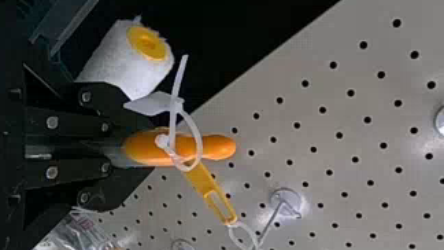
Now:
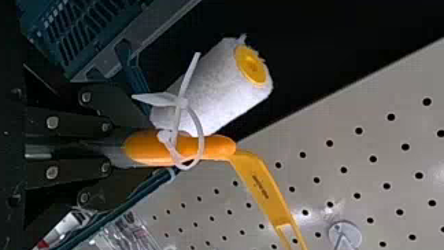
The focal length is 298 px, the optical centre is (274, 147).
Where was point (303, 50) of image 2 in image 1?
[221, 31]
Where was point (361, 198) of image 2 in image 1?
[293, 164]
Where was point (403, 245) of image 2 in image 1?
[338, 203]
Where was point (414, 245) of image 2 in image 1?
[347, 201]
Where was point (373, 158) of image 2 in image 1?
[297, 125]
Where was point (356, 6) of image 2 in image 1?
out of view
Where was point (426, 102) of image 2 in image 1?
[333, 65]
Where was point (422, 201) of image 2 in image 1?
[346, 159]
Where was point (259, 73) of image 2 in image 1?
[158, 50]
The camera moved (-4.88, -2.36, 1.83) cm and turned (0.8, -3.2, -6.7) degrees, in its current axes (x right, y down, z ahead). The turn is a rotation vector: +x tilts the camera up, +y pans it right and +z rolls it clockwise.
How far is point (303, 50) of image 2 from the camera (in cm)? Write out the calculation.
Match in image 1: (221, 31)
Lens distortion: small
Without the rotation = (221, 31) rotated by (-0.8, 3.2, 6.7) degrees = (252, 32)
Shift in x = 252 - 303 = -51 px
Pixels from centre = 252 - 274 = -22 px
Depth = (focal length × move right - pixels from centre × move ahead) / shift = (298 × (-4.88) - (-22) × 1.83) / (-51) = (-1454.24 - (-40.26)) / (-51) = -1413.98 / (-51) = 27.7 cm
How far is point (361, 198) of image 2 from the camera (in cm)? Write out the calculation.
Match in image 1: (293, 164)
Lens distortion: small
Without the rotation = (293, 164) rotated by (-0.8, 3.2, 6.7) degrees = (307, 171)
Shift in x = 307 - 361 = -54 px
Pixels from centre = 307 - 274 = 33 px
Depth = (focal length × move right - pixels from centre × move ahead) / shift = (298 × (-4.88) - 33 × 1.83) / (-54) = (-1454.24 - 60.39) / (-54) = -1514.63 / (-54) = 28.0 cm
